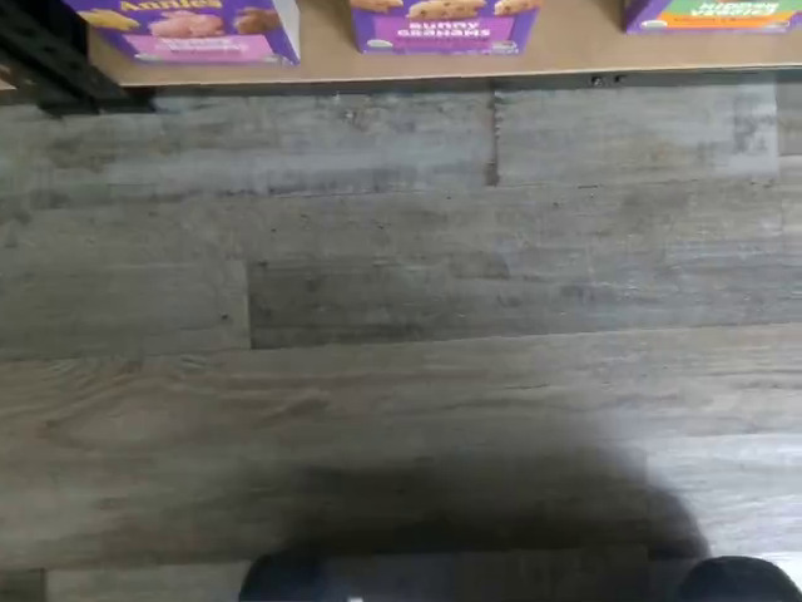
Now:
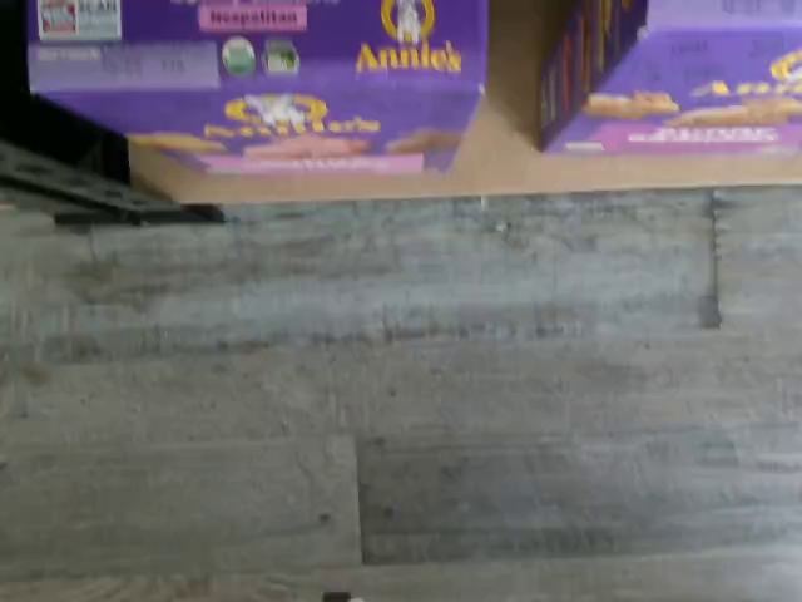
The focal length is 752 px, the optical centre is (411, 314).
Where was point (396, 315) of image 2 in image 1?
[276, 176]
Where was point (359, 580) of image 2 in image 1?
[248, 359]
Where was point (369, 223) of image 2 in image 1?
[257, 112]
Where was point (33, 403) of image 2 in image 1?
[20, 236]
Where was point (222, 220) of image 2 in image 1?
[154, 108]
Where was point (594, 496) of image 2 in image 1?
[412, 300]
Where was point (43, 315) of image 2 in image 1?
[28, 175]
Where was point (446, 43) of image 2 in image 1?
out of view
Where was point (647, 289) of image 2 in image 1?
[448, 158]
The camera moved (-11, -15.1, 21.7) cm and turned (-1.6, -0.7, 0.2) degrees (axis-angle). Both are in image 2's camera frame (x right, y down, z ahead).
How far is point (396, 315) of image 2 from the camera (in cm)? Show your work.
Same point in image 1: (276, 176)
Lens distortion: small
With the camera's turn undone = (276, 176) rotated by (1.6, 0.7, -0.2) degrees = (284, 155)
Disparity in y = 155 - 315 = -160 px
Pixels from centre = 155 - 314 = -159 px
Depth = (focal length * move down - pixels from centre * move ahead) / disparity = (752 * (-15.1) - (-159) * 21.7) / (-160) = (-11355.2 - (-3450.3)) / (-160) = -7904.9 / (-160) = 49.4 cm
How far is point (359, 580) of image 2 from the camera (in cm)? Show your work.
Same point in image 1: (248, 359)
Lens distortion: small
With the camera's turn undone = (248, 359) rotated by (1.6, 0.7, -0.2) degrees = (258, 338)
Disparity in y = 338 - 580 = -242 px
Pixels from centre = 338 - 314 = 24 px
Depth = (focal length * move down - pixels from centre * move ahead) / disparity = (752 * (-15.1) - 24 * 21.7) / (-242) = (-11355.2 - 520.8) / (-242) = -11876 / (-242) = 49.1 cm
